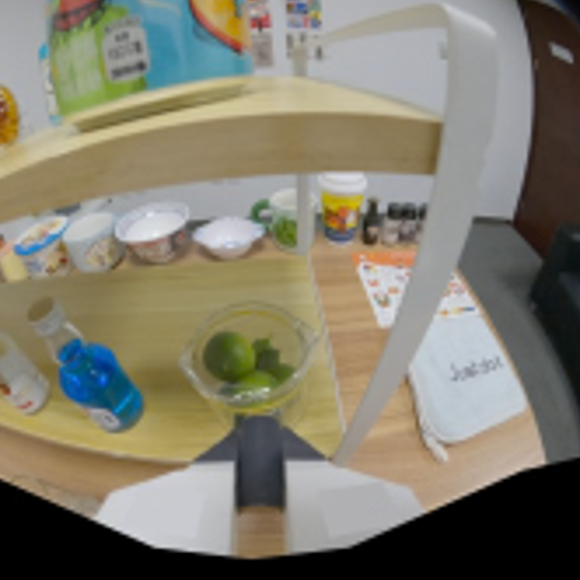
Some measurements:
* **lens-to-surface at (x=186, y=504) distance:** 63 mm
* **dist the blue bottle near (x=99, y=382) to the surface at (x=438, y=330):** 423 mm
